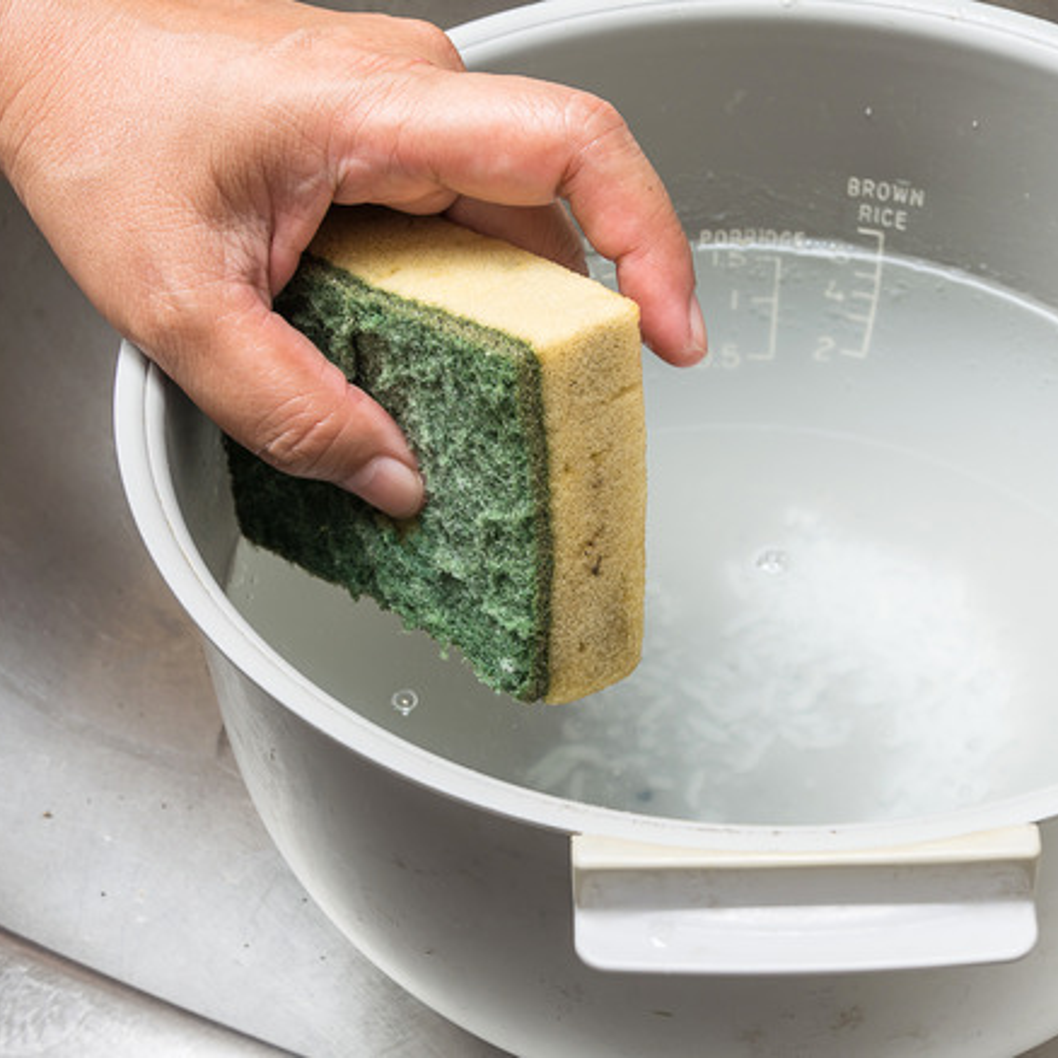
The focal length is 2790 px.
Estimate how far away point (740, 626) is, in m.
0.633
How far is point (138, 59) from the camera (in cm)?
51.8
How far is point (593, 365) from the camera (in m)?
0.496
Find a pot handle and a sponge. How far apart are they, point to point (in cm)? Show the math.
Pot handle: at (807, 907), depth ≈ 44.3 cm
Sponge: at (481, 450), depth ≈ 51.1 cm
Difference across the image ≈ 9.4 cm
Depth difference = 51.1 − 44.3 = 6.8 cm
Straight-line distance = √(difference across the image² + depth difference²) = √(9.4² + 6.8²) = 11.6 cm
